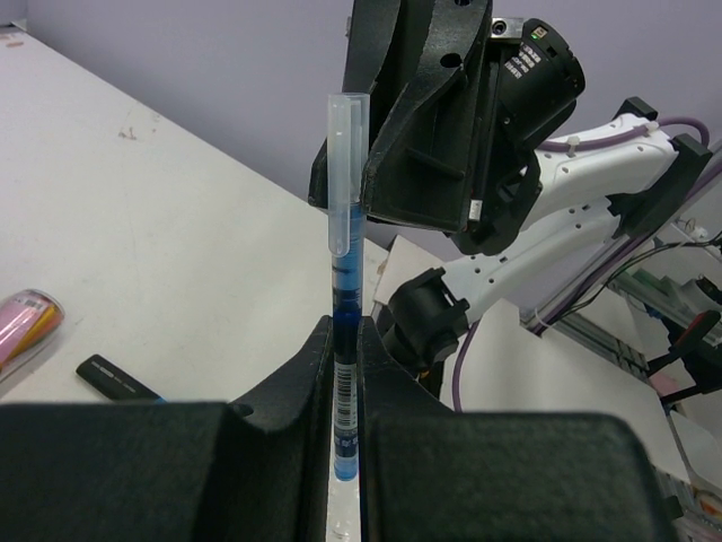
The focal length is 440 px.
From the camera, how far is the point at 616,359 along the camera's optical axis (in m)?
0.91

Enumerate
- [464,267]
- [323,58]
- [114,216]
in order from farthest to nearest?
1. [323,58]
2. [114,216]
3. [464,267]

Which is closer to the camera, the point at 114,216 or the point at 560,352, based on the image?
the point at 114,216

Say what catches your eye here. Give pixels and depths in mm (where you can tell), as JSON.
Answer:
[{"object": "pink tube", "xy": [25, 322], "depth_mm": 358}, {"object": "clear cap", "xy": [340, 169]}, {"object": "dark pen", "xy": [119, 381], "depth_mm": 390}]

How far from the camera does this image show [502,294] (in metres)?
0.47

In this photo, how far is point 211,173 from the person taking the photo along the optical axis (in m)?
0.68

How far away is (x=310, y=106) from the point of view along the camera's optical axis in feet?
2.32

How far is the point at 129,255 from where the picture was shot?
1.658 feet

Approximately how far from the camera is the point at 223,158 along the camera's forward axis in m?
0.73

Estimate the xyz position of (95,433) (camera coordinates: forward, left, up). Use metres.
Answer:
(0.033, 0.021, -0.012)

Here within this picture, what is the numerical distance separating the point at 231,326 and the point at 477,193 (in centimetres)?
38.4

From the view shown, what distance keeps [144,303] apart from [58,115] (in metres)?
0.34

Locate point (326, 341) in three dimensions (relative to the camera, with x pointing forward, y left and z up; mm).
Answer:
(126, 12, -19)

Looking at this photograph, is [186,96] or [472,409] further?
[186,96]

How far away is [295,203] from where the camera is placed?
734mm

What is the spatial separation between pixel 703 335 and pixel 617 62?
2.026 feet

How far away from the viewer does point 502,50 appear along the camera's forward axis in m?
0.19

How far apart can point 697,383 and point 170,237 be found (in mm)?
1716
